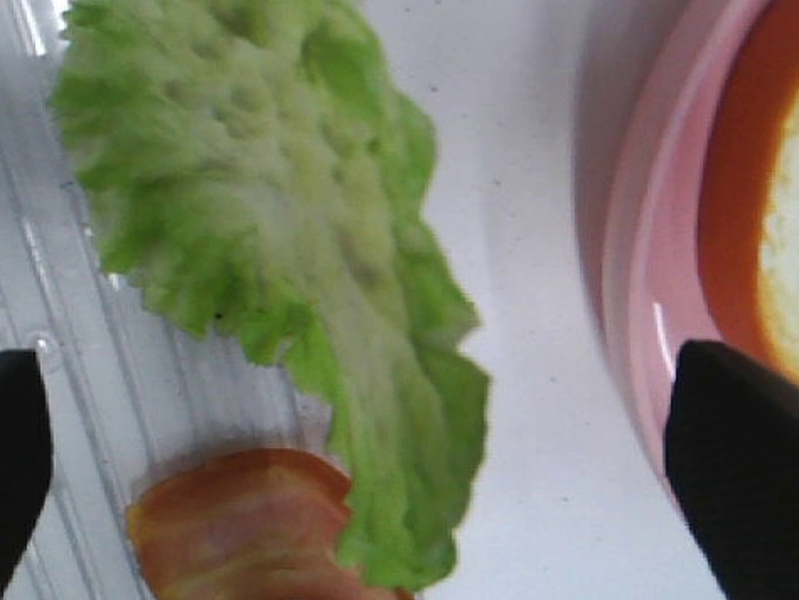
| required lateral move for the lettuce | left |
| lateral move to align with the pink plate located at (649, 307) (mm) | 67 right |
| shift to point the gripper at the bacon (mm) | 24 left, 80 down |
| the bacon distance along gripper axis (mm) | 55 |
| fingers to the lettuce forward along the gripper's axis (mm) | 46 |
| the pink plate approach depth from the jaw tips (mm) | 65 |
